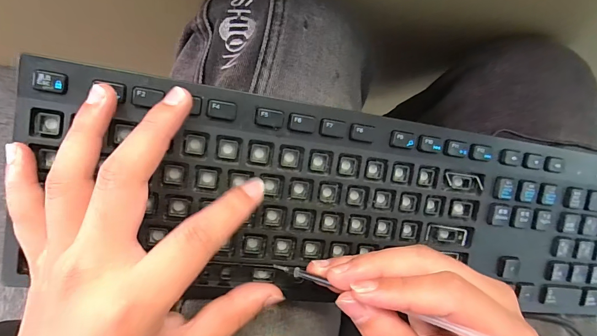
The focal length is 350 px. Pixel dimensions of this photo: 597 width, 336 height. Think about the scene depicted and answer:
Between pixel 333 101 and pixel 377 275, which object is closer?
pixel 377 275

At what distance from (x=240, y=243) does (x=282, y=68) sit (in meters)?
0.114

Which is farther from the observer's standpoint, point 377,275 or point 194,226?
point 377,275

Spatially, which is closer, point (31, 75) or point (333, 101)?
point (31, 75)

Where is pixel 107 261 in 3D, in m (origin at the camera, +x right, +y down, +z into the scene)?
(-0.082, 0.040, 0.150)

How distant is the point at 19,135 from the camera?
0.589 feet

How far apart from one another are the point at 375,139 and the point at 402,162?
0.086 feet

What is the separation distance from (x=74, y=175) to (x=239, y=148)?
8.6cm

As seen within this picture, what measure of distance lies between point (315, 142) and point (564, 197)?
0.649 ft

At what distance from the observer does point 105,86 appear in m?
0.172

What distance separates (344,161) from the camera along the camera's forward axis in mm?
231

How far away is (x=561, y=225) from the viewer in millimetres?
272

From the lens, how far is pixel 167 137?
6.64 inches

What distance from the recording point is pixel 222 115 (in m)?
0.202

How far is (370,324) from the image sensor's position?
0.591 ft

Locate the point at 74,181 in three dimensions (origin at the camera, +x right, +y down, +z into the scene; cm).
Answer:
(-10.5, 0.6, 16.3)

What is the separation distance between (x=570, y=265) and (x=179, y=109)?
30.4 cm

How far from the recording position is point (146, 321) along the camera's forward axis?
145 millimetres

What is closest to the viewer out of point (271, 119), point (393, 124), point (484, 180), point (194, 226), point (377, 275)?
point (194, 226)

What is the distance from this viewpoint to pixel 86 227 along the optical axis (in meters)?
0.152

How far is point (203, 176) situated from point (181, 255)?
66 millimetres

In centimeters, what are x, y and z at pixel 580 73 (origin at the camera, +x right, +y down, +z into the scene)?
(23.2, -7.8, 29.7)

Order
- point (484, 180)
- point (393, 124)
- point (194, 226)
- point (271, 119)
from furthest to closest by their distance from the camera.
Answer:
1. point (484, 180)
2. point (393, 124)
3. point (271, 119)
4. point (194, 226)
